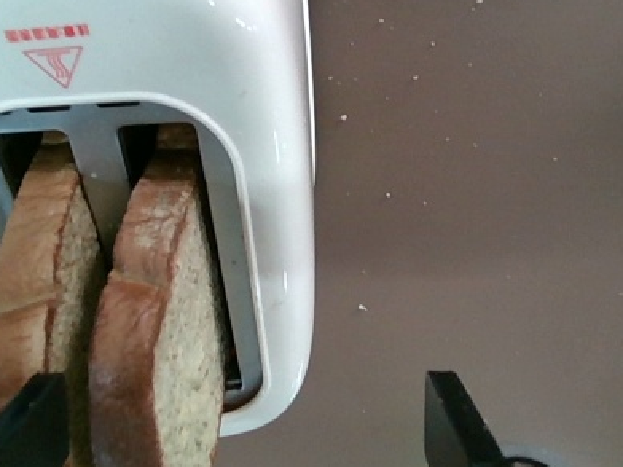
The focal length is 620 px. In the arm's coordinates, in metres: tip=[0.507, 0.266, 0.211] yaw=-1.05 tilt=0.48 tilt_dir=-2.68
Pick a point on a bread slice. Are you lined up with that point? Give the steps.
Bread slice: pixel (156, 343)
Where the gripper would land: (260, 245)
Error right in the picture ≈ -0.024 m
Error up in the picture ≈ 0.010 m (measured parallel to the ground, though from here the point appears below the landing spot)
Picture right, in the arm's axes = (cos(yaw), sin(yaw)) = (cos(-1.05), sin(-1.05)) = (0.498, -0.867)
Picture up, in the arm's axes = (-sin(yaw), cos(yaw)) = (0.867, 0.498)
Move = error right * picture right + error up * picture up = -0.024 * (0.498, -0.867) + 0.010 * (0.867, 0.498) = (-0.003, 0.026) m
New position = tip + move = (0.507, 0.266) + (-0.003, 0.026) = (0.504, 0.292) m
Distance to move = sqrt((-0.003)^2 + 0.026^2) = 0.026 m
Lined up (within 0.02 m)? 0.026 >= 0.02, so no
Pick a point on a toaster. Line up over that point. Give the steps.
Toaster: pixel (102, 18)
Where the gripper would land: (260, 245)
Error right in the picture ≈ -0.040 m
Error up in the picture ≈ 0.082 m
Picture right, in the arm's axes = (cos(yaw), sin(yaw)) = (cos(-1.05), sin(-1.05)) = (0.498, -0.867)
Picture up, in the arm's axes = (-sin(yaw), cos(yaw)) = (0.867, 0.498)
Move = error right * picture right + error up * picture up = -0.040 * (0.498, -0.867) + 0.082 * (0.867, 0.498) = (0.051, 0.076) m
New position = tip + move = (0.507, 0.266) + (0.051, 0.076) = (0.558, 0.342) m
Distance to move = sqrt(0.051^2 + 0.076^2) = 0.092 m
Already lined up (within 0.02 m)? 0.092 >= 0.02, so no
